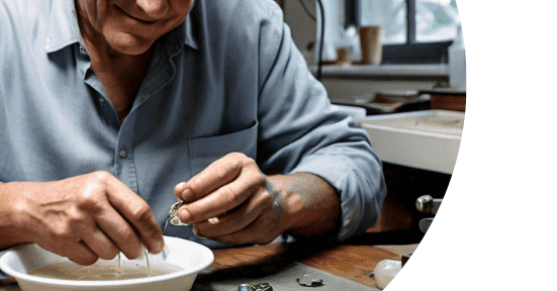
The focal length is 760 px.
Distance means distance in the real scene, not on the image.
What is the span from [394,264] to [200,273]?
20 centimetres

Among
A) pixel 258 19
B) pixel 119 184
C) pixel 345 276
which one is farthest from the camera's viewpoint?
pixel 258 19

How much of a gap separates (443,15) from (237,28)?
0.94 metres

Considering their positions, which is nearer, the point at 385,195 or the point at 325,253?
the point at 325,253

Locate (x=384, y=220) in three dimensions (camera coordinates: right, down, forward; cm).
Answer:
(16, 11, 120)

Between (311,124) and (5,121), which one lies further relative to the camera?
(311,124)

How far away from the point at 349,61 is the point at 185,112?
111 centimetres

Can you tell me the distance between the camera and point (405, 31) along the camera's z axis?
195cm

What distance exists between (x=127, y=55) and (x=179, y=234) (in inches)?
9.3

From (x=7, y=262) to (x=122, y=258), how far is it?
0.44ft

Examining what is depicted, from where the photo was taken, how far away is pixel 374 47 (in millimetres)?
1912

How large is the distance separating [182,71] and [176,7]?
12 centimetres

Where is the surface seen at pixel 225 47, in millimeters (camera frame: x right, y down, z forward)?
(-67, -127, 987)

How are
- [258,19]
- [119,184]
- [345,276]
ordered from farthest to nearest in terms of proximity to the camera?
[258,19]
[345,276]
[119,184]

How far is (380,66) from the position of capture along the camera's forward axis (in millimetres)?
1863

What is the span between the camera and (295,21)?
1575 millimetres

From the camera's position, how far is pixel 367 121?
140 cm

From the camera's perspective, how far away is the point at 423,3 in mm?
1887

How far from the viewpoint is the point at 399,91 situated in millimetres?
1809

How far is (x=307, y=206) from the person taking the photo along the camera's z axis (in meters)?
0.91

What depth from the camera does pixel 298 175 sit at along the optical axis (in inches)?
37.0

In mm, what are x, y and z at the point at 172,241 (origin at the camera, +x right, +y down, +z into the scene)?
(-111, 102, 803)
